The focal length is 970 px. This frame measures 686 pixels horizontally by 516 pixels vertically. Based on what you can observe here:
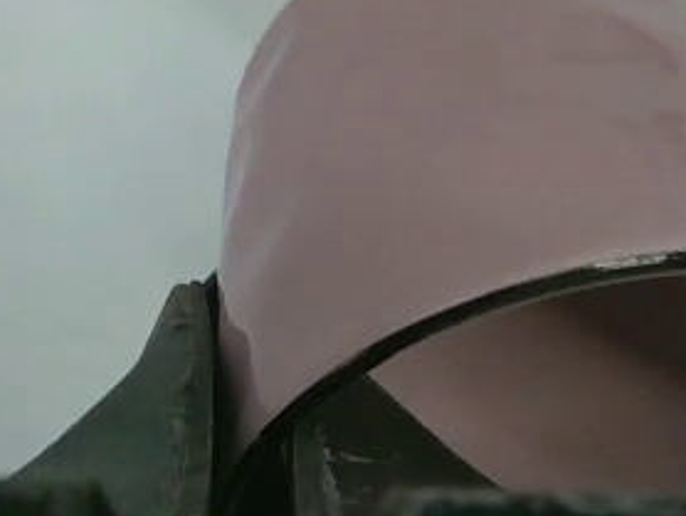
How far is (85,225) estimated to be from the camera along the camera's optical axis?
19.09 inches

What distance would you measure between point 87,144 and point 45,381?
0.123 m

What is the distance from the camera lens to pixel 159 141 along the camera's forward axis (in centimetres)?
47.3

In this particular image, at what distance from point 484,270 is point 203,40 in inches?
15.56

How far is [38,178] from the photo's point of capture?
19.42 inches

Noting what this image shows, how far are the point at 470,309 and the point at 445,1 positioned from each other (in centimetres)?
5.3

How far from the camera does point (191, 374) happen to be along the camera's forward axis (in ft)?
0.345

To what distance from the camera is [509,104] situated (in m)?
0.112

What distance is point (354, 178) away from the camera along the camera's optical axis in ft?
0.369

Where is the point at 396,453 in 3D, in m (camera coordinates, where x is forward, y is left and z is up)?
(0.086, -0.004, -0.017)

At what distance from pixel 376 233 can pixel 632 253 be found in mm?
27

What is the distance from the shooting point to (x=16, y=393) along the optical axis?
495 millimetres

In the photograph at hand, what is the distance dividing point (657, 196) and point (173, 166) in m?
0.391

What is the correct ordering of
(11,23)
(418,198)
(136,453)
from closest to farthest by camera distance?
(136,453) → (418,198) → (11,23)

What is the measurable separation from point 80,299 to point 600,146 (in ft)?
1.356

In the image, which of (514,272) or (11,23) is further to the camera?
(11,23)

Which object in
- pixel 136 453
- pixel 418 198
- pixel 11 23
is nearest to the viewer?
pixel 136 453

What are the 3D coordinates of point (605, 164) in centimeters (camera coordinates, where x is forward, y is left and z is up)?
(10.3, -2.7, 1.0)

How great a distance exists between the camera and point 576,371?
0.165 m

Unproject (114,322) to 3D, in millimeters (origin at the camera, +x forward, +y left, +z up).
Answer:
(478, 114, -32)

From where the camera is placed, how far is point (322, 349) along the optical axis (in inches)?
3.96

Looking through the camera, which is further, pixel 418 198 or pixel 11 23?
pixel 11 23
